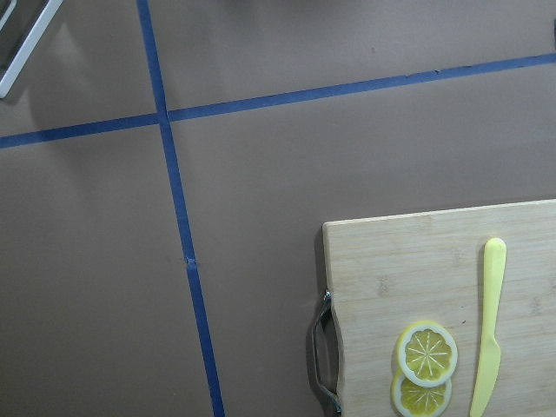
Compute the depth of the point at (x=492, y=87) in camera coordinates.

39.6cm

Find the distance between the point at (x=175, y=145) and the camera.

36.8cm

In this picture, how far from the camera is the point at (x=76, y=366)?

36.2cm

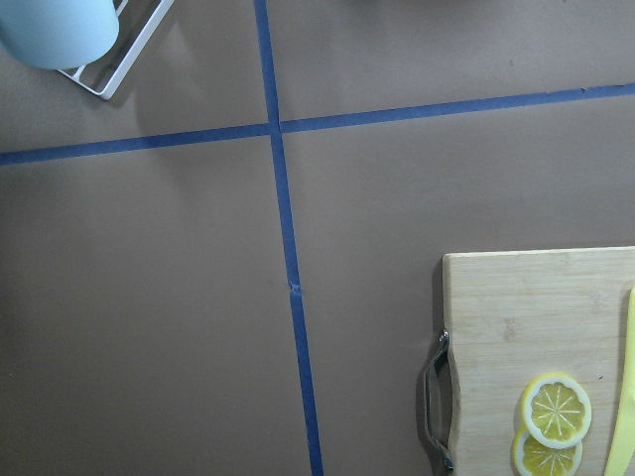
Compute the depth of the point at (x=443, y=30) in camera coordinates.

38.8cm

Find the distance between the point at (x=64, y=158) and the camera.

38.0cm

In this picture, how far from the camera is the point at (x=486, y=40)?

38.8cm

